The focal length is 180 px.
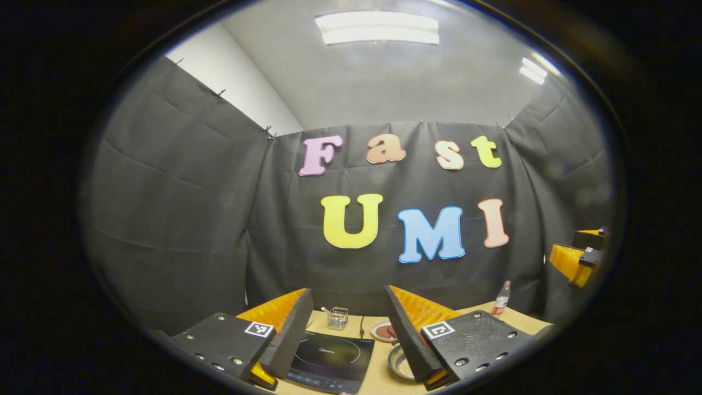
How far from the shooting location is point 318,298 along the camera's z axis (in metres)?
0.861

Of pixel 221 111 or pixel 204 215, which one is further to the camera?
pixel 221 111

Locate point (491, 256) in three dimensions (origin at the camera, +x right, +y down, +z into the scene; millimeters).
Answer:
(795, 363, 708)

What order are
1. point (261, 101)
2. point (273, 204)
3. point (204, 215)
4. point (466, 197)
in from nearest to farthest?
point (204, 215)
point (466, 197)
point (273, 204)
point (261, 101)

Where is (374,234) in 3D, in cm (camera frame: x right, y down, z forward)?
(12.9, 21.1, 92.4)

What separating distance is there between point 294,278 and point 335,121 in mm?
2945

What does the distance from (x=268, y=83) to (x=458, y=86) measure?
2.957m

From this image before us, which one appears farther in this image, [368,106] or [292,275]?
[368,106]

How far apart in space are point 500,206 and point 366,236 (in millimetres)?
892

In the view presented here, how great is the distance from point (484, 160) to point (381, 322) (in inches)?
52.08

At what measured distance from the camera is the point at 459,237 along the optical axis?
32.04 inches

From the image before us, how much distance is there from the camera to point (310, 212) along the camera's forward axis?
103.5cm

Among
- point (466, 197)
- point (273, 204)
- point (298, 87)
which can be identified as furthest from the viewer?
point (298, 87)

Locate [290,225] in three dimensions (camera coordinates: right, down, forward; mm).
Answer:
(-373, 175, 1025)

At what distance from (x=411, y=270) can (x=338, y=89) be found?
2.814 metres

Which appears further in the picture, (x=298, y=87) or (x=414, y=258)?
(x=298, y=87)

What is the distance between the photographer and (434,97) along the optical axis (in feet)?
6.775

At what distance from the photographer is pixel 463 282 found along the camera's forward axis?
2.294ft

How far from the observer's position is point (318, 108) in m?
2.638

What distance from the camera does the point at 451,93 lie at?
6.169 ft

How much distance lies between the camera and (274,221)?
40.78 inches

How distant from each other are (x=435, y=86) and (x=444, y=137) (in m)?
1.702

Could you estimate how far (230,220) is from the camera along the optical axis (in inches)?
35.51
